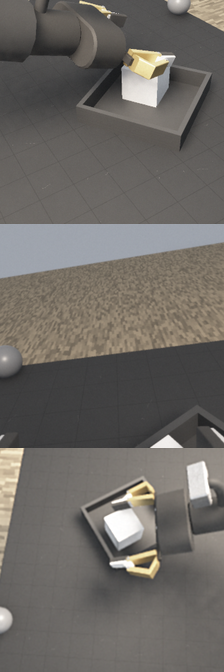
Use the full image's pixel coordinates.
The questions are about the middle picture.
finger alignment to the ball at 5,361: 13cm left, 1cm up
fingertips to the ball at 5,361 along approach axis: 19cm
